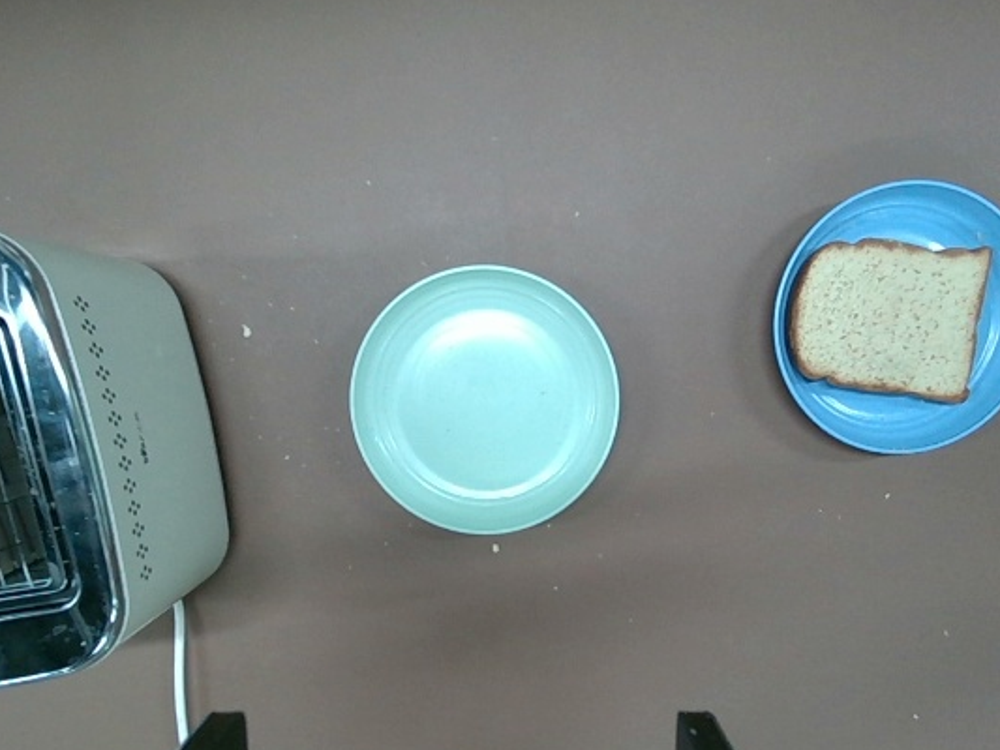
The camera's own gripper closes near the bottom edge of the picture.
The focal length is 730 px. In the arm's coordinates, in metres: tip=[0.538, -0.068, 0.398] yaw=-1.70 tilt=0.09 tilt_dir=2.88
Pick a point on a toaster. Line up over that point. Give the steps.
Toaster: at (57, 392)
Going straight down, the gripper lands at: (503, 443)
Error right in the image ≈ -0.229 m
Error up in the image ≈ 0.059 m
Image right, in the arm's axes = (cos(yaw), sin(yaw)) = (cos(-1.70), sin(-1.70)) = (-0.129, -0.992)
Image up, in the arm's axes = (-sin(yaw), cos(yaw)) = (0.992, -0.129)
Move = error right * image right + error up * image up = -0.229 * (-0.129, -0.992) + 0.059 * (0.992, -0.129) = (0.088, 0.220) m
Goal = tip + move = (0.538, -0.068) + (0.088, 0.220) = (0.626, 0.152) m
Distance to move = sqrt(0.088^2 + 0.220^2) = 0.237 m
Already lined up (within 0.02 m)? 0.237 >= 0.02, so no
